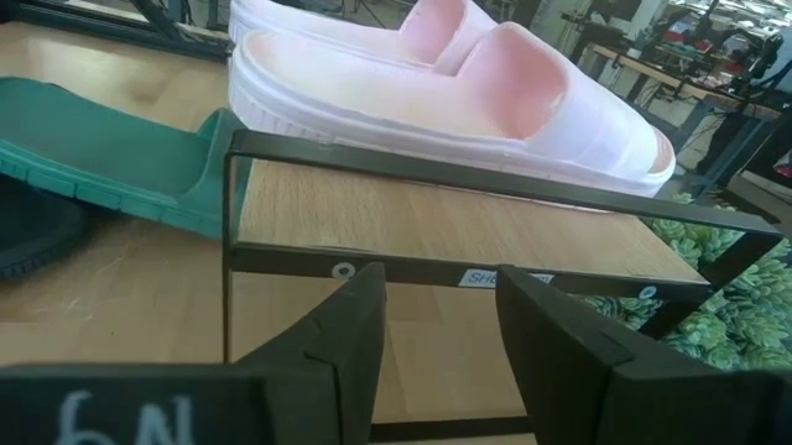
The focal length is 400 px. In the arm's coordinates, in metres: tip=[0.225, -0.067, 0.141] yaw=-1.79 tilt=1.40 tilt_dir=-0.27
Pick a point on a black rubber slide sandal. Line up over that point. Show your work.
Black rubber slide sandal: pixel (42, 220)
Going straight down, the gripper lands: below the picture
Error right in the picture ≈ -0.218 m
Error up in the picture ≈ 0.143 m
Picture right, in the arm's axes = (cos(yaw), sin(yaw)) = (cos(-1.79), sin(-1.79)) = (-0.217, -0.976)
Picture up, in the arm's axes = (-sin(yaw), cos(yaw)) = (0.976, -0.217)
Move = error right * picture right + error up * picture up = -0.218 * (-0.217, -0.976) + 0.143 * (0.976, -0.217) = (0.187, 0.182) m
New position = tip + move = (0.225, -0.067) + (0.187, 0.182) = (0.412, 0.115) m
Length of the move = sqrt(0.187^2 + 0.182^2) = 0.261 m
Lined up before the move (within 0.02 m)? 0.261 >= 0.02, so no
